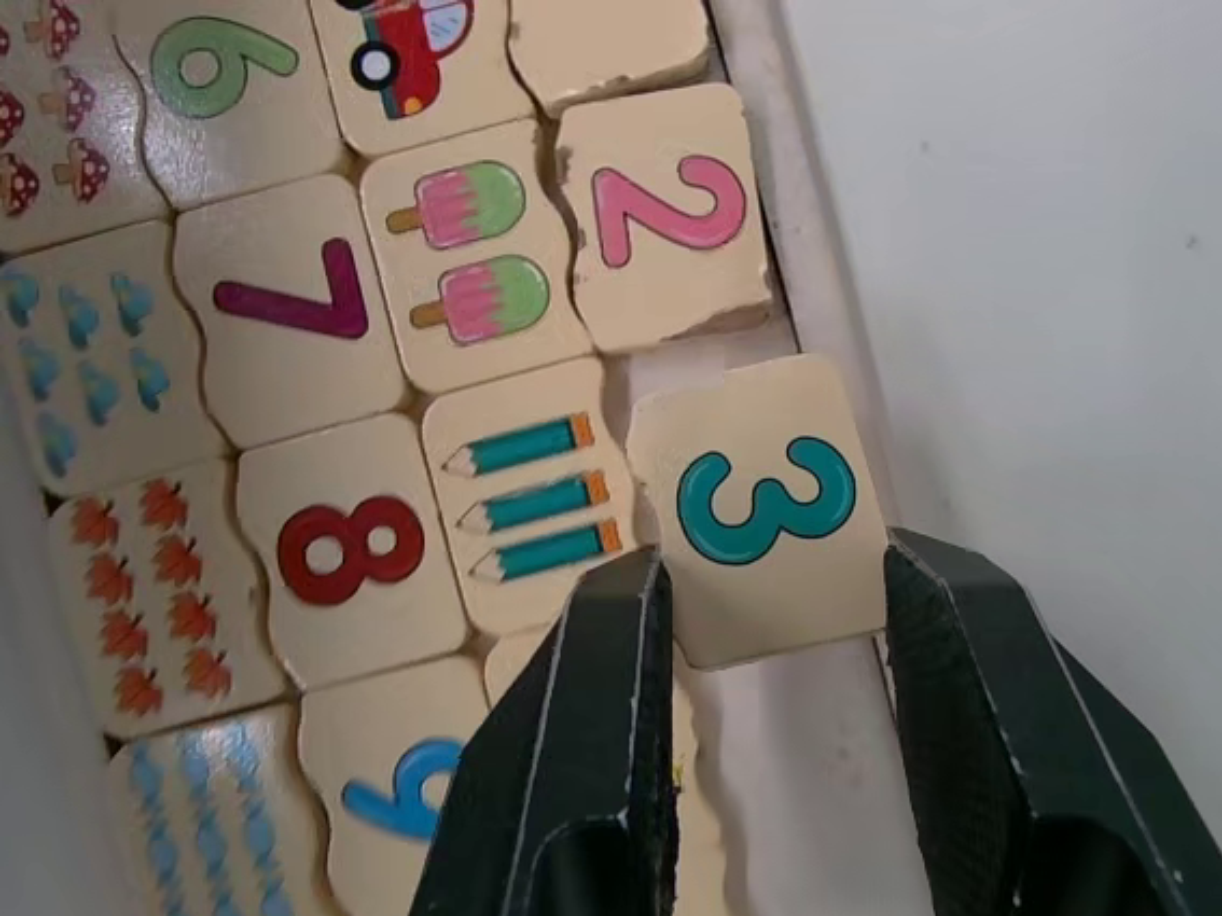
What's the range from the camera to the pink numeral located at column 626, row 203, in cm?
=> 12.3
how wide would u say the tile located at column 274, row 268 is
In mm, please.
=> 26
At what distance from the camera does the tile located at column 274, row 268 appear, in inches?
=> 4.8
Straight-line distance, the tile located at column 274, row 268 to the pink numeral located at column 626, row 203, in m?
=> 0.052
